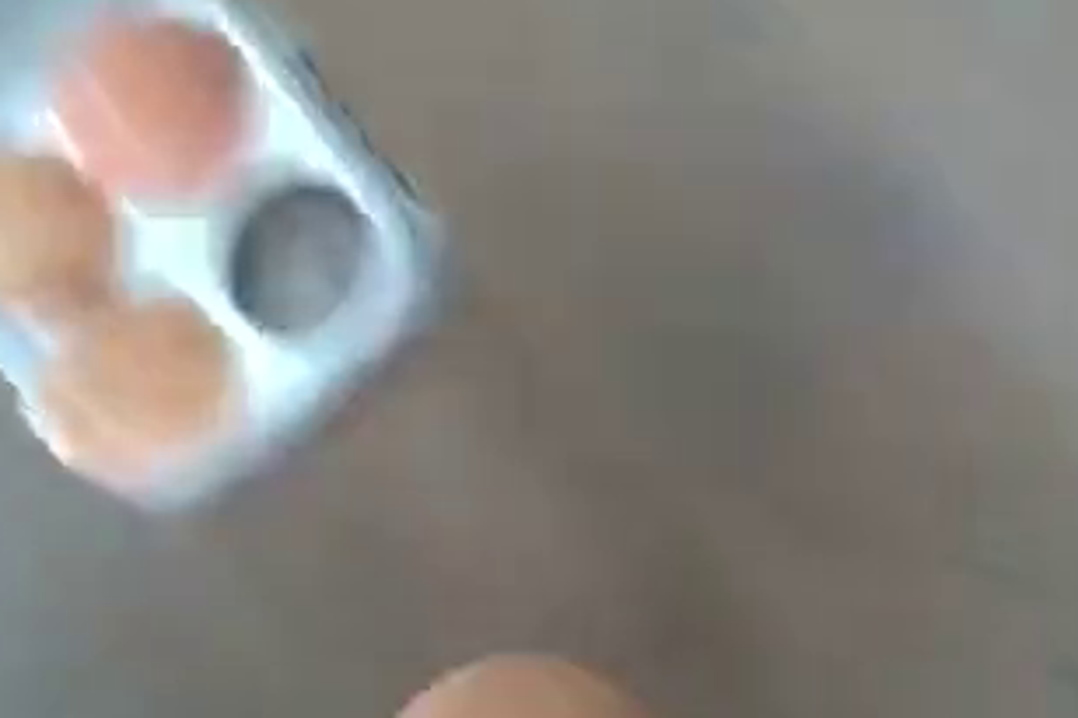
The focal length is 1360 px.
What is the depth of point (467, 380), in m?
0.348
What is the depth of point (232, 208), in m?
0.324
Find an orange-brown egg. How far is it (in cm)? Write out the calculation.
Location: (134, 390)
Edges: (53, 446), (215, 330)
Span in the image = sqrt((215 - 53)**2 + (446 - 330)**2) = 199 px
True span ~ 4.9 cm
Depth = focal length * true span / span in the image = 1360 * 4.9 / 199 = 33.5 cm
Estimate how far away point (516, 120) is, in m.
0.335
